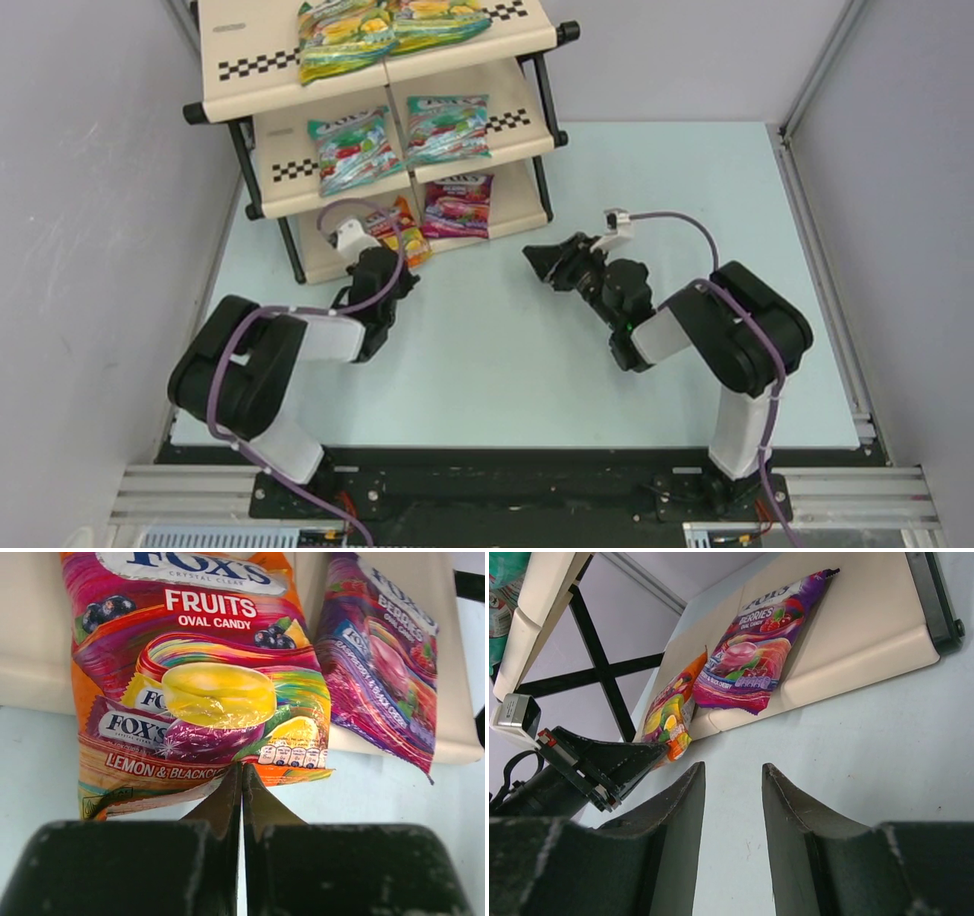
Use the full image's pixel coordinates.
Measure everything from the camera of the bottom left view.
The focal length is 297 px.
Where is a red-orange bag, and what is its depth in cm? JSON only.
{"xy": [197, 689], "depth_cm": 12.6}
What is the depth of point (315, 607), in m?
0.228
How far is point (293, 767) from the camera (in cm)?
14.7
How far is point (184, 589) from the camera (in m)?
0.141
